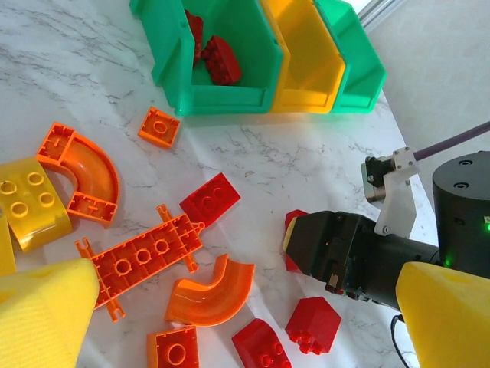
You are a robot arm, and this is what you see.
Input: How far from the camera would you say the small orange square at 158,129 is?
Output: 0.286 m
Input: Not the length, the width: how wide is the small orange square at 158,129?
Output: 0.032 m
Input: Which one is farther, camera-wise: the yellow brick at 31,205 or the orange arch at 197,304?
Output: the orange arch
